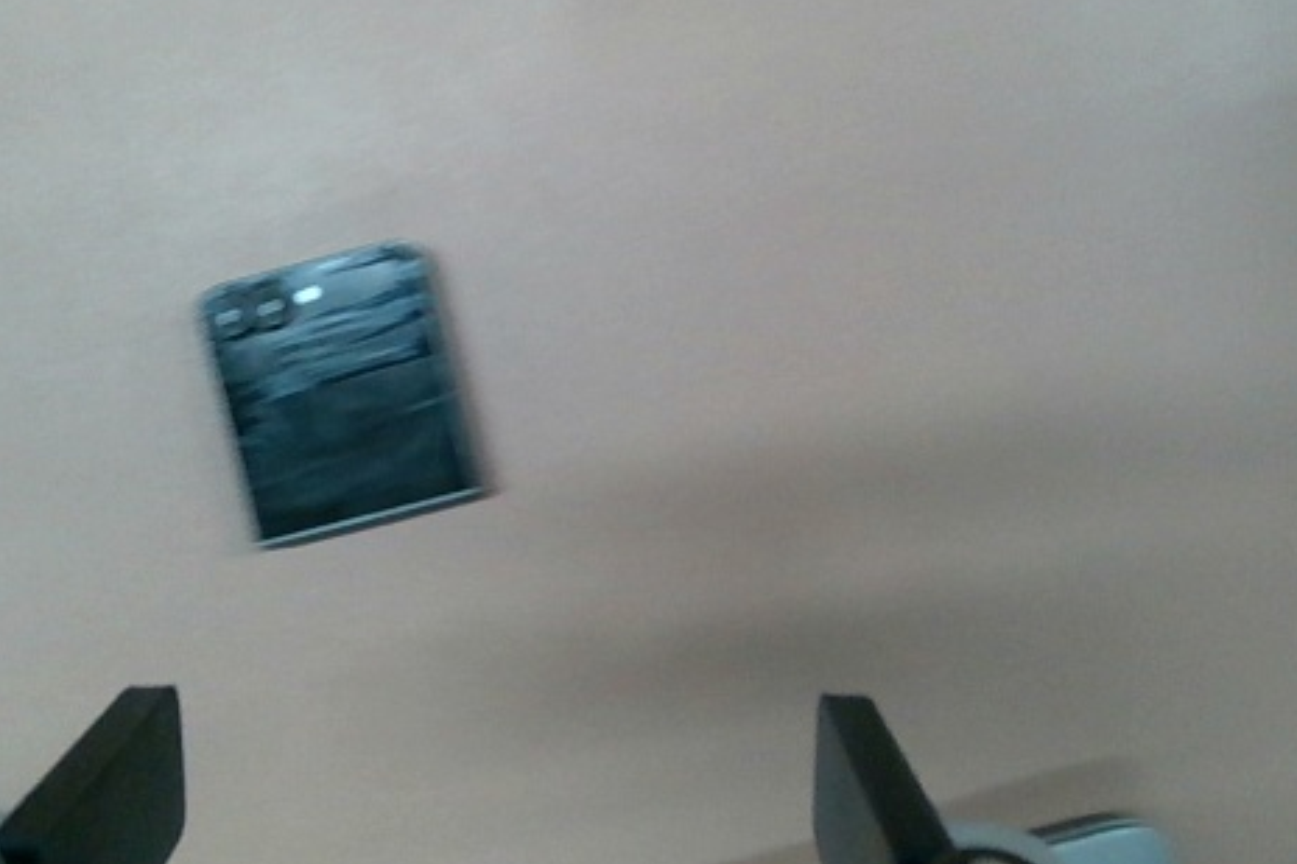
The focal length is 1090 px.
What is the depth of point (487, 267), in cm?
34.8
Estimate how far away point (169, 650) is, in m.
0.352
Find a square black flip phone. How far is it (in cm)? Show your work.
Position in the image: (334, 364)
Edge pixels: (307, 264), (372, 524)
Size in the image = sqrt((372 - 307)^2 + (524 - 264)^2) = 268 px
Physical size ≈ 8.6 cm
Depth = focal length * physical size / size in the image = 1090 * 8.6 / 268 = 35.0 cm
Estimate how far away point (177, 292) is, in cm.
34.9
